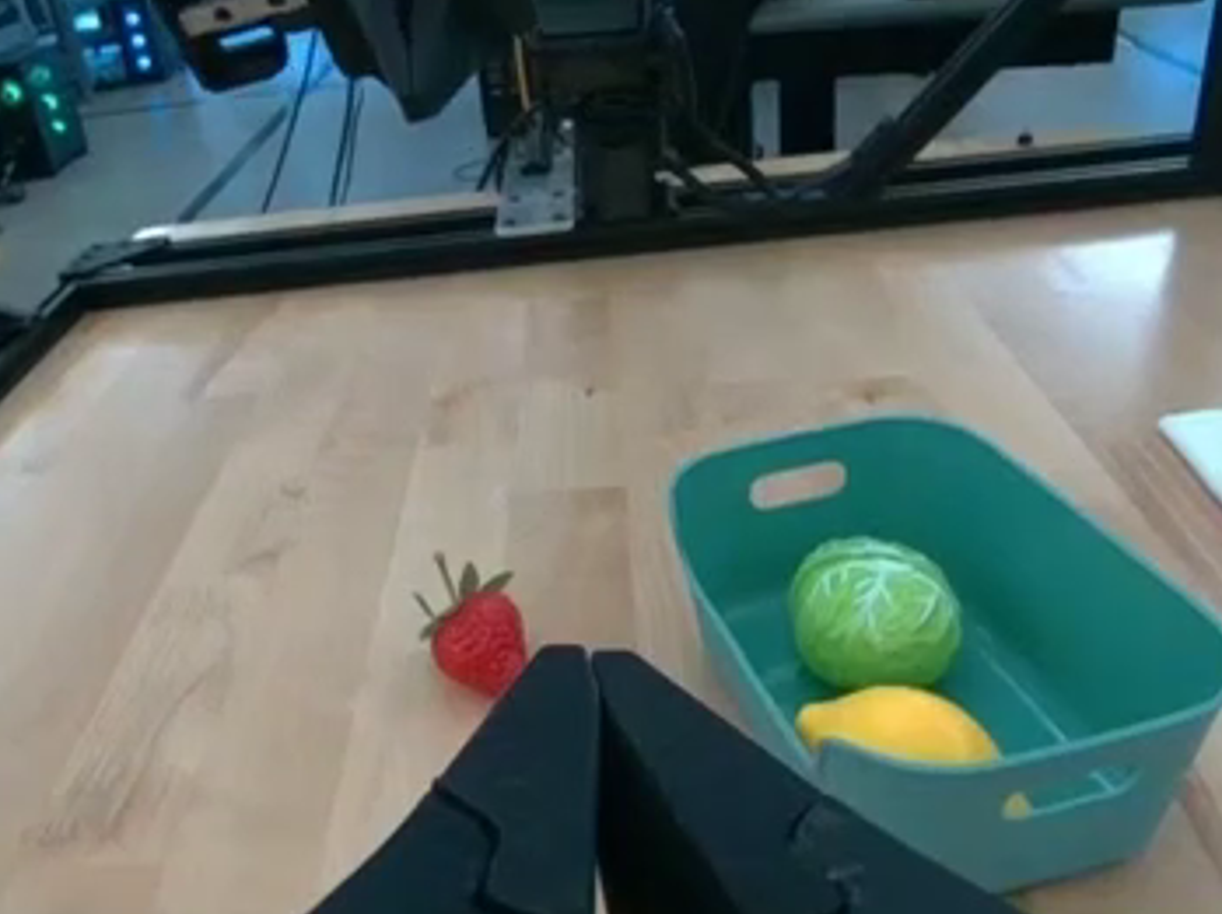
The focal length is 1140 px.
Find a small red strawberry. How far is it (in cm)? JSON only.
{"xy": [474, 628], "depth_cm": 36.9}
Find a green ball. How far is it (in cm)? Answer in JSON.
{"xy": [873, 593], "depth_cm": 32.6}
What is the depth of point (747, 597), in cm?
38.9
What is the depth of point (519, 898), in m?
0.06
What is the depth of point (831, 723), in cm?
29.1
